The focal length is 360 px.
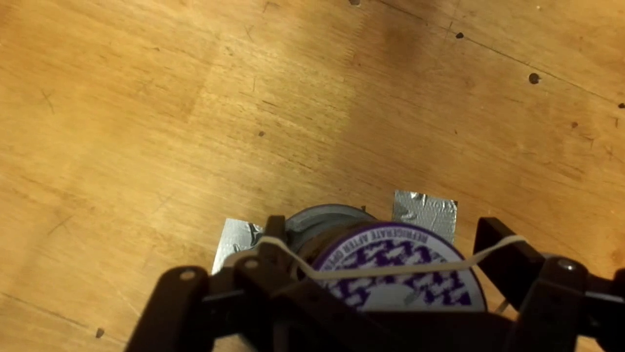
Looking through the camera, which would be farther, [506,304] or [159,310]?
[506,304]

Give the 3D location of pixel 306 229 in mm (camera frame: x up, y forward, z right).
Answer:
(-33, 234, -5)

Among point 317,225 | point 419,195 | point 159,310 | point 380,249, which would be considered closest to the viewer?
point 159,310

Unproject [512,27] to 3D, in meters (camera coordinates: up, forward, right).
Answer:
(0.119, 0.283, 0.157)

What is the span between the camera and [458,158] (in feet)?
0.87

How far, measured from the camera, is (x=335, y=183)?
0.838 ft

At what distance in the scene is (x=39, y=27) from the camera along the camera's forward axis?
25.3cm

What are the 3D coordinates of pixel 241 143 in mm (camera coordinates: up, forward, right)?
(24, 254, -51)

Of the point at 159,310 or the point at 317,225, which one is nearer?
the point at 159,310

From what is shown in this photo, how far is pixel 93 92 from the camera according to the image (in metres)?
0.25

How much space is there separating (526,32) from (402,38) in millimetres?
101

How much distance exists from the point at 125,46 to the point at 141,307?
18.1 centimetres

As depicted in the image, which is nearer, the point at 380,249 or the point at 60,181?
the point at 380,249

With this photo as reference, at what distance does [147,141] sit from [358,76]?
158 millimetres

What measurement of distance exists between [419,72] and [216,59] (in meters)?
0.15

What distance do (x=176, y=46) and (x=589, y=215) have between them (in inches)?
12.93

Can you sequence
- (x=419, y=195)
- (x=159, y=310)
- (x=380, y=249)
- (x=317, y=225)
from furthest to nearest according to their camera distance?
1. (x=419, y=195)
2. (x=317, y=225)
3. (x=380, y=249)
4. (x=159, y=310)

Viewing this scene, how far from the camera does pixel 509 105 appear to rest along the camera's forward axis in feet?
0.90

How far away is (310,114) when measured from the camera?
26.1 centimetres

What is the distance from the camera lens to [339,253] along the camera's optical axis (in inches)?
5.21

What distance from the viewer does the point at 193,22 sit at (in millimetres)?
263

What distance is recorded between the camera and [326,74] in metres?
0.27

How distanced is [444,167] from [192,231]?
0.18 metres
